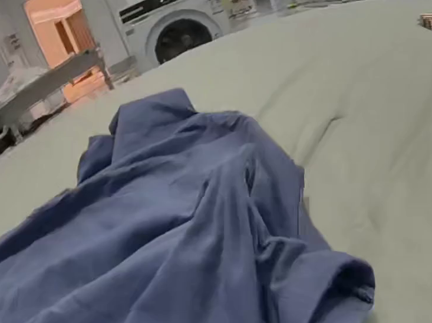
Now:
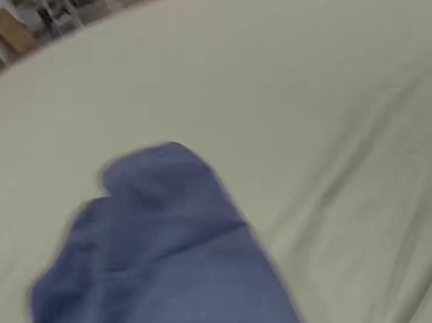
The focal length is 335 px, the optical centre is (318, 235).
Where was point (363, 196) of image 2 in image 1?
[270, 122]
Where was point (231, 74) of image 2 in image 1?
hidden
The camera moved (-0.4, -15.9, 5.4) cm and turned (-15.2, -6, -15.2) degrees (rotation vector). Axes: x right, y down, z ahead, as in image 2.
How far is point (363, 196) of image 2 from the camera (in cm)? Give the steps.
Match in image 1: (270, 122)
Lens distortion: too large to triangulate
Depth by eye ~ 20.6 cm
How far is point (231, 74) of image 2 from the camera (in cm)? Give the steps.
Match in image 1: hidden, so can't triangulate
Depth by eye ~ 31.0 cm
